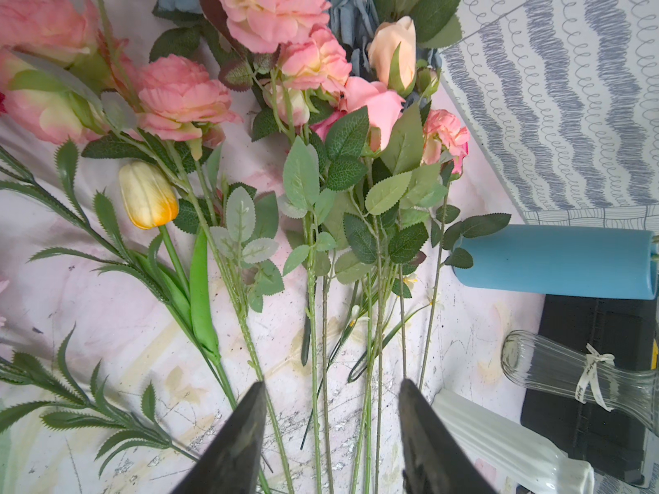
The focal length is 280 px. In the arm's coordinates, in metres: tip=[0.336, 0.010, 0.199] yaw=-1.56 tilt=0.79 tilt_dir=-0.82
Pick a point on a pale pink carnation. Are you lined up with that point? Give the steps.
Pale pink carnation: at (265, 23)
Going straight down, the gripper lands at: (212, 310)
Offset right in the image ≈ 0.006 m
Offset up in the image ≈ 0.173 m
Image right, in the arm's axes = (cos(yaw), sin(yaw)) = (cos(-1.56), sin(-1.56)) = (0.011, -1.000)
Image up, in the arm's axes = (-sin(yaw), cos(yaw)) = (1.000, 0.011)
Move = offset right × image right + offset up × image up = 0.006 × (0.011, -1.000) + 0.173 × (1.000, 0.011) = (0.173, -0.004) m
Goal = tip + move = (0.336, 0.010) + (0.173, -0.004) = (0.509, 0.006) m
Distance to move = √(0.173² + (-0.004)²) = 0.173 m
Lined up (within 0.02 m)? 0.173 ≥ 0.02, so no
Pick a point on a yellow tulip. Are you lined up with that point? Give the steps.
Yellow tulip: at (147, 191)
Going straight down, the gripper lands at: (212, 310)
Offset right in the image ≈ -0.047 m
Offset up in the image ≈ 0.085 m
Image right, in the arm's axes = (cos(yaw), sin(yaw)) = (cos(-1.56), sin(-1.56)) = (0.011, -1.000)
Image up, in the arm's axes = (-sin(yaw), cos(yaw)) = (1.000, 0.011)
Move = offset right × image right + offset up × image up = -0.047 × (0.011, -1.000) + 0.085 × (1.000, 0.011) = (0.084, 0.048) m
Goal = tip + move = (0.336, 0.010) + (0.084, 0.048) = (0.420, 0.058) m
Distance to move = √(0.084² + 0.048²) = 0.097 m
Lined up (within 0.02 m)? 0.097 ≥ 0.02, so no
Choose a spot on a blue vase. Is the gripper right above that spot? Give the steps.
Blue vase: at (578, 261)
Going straight down, the gripper lands at: (212, 310)
Offset right in the image ≈ 0.367 m
Offset up in the image ≈ 0.034 m
Image right, in the arm's axes = (cos(yaw), sin(yaw)) = (cos(-1.56), sin(-1.56)) = (0.011, -1.000)
Image up, in the arm's axes = (-sin(yaw), cos(yaw)) = (1.000, 0.011)
Move = offset right × image right + offset up × image up = 0.367 × (0.011, -1.000) + 0.034 × (1.000, 0.011) = (0.038, -0.367) m
Goal = tip + move = (0.336, 0.010) + (0.038, -0.367) = (0.374, -0.357) m
Distance to move = √(0.038² + (-0.367)²) = 0.369 m
Lined up (within 0.02 m)? 0.369 ≥ 0.02, so no
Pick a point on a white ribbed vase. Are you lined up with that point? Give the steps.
White ribbed vase: at (493, 438)
Going straight down, the gripper lands at: (212, 310)
Offset right in the image ≈ 0.325 m
Offset up in the image ≈ -0.180 m
Image right, in the arm's axes = (cos(yaw), sin(yaw)) = (cos(-1.56), sin(-1.56)) = (0.011, -1.000)
Image up, in the arm's axes = (-sin(yaw), cos(yaw)) = (1.000, 0.011)
Move = offset right × image right + offset up × image up = 0.325 × (0.011, -1.000) + (-0.180) × (1.000, 0.011) = (-0.176, -0.327) m
Goal = tip + move = (0.336, 0.010) + (-0.176, -0.327) = (0.160, -0.317) m
Distance to move = √((-0.176)² + (-0.327)²) = 0.371 m
Lined up (within 0.02 m)? 0.371 ≥ 0.02, so no
